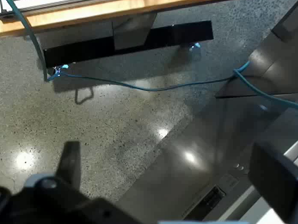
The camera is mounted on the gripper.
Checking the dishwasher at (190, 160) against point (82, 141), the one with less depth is the dishwasher at (190, 160).
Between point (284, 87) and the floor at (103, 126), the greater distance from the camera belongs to the floor at (103, 126).
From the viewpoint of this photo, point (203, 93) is 1.31 meters away.
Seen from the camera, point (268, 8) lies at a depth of 1.34 meters.
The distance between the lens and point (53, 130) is 1.28 meters.
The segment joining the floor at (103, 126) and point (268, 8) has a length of 0.81 meters.
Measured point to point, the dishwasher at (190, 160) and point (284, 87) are 0.30 meters apart.
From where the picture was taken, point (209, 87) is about 1.32 meters away.
